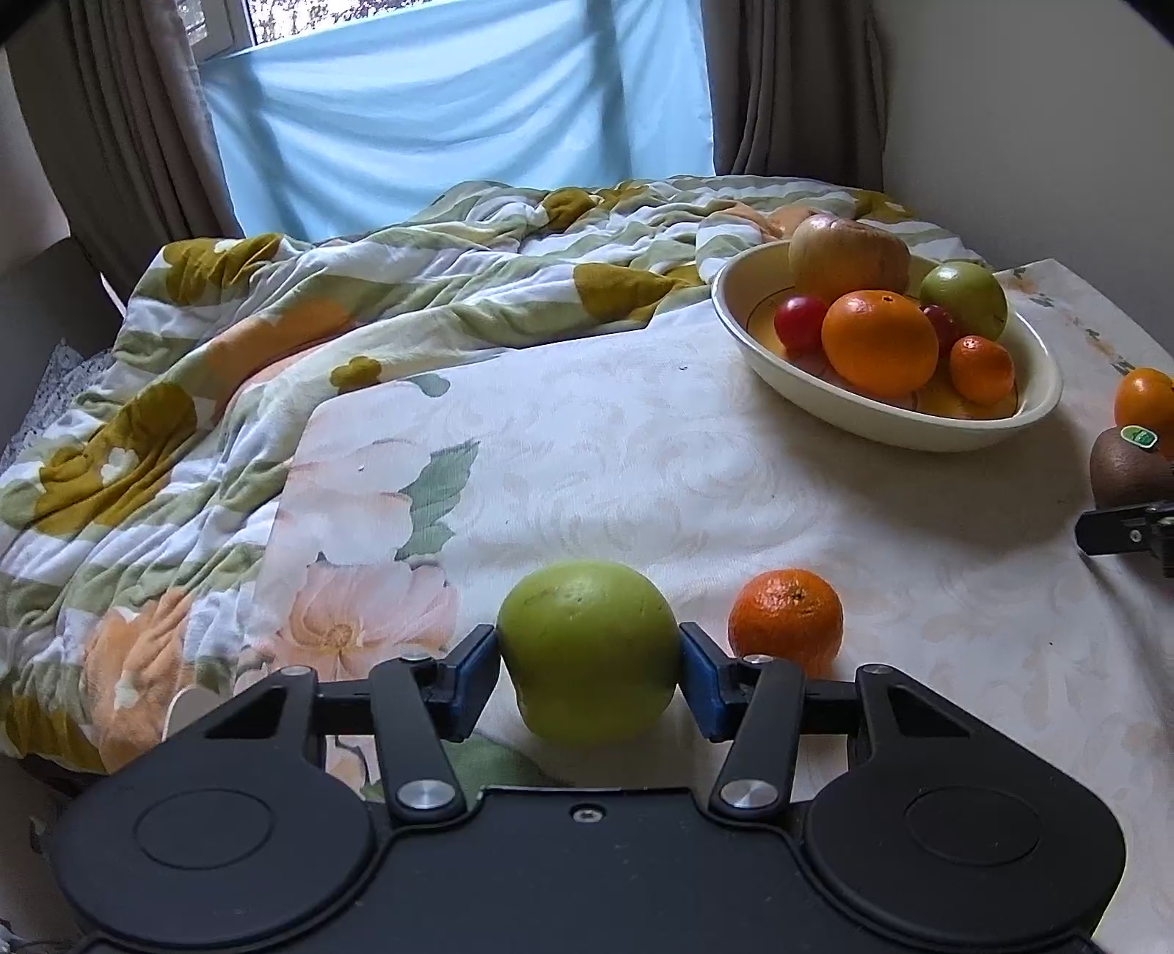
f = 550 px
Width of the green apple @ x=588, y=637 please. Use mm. 42 mm
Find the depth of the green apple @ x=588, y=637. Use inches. 4.8 in
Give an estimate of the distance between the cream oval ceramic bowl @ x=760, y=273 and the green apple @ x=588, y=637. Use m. 0.260 m
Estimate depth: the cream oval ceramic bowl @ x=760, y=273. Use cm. 29.0 cm
